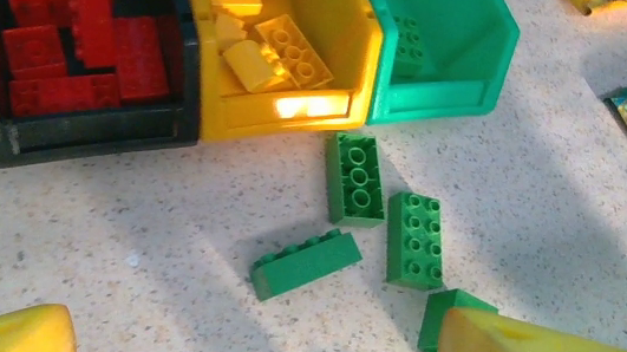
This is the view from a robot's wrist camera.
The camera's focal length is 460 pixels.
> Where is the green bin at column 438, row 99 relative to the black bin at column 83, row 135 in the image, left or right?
Right.
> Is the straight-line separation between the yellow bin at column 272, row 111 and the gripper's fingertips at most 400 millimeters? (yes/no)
Yes.
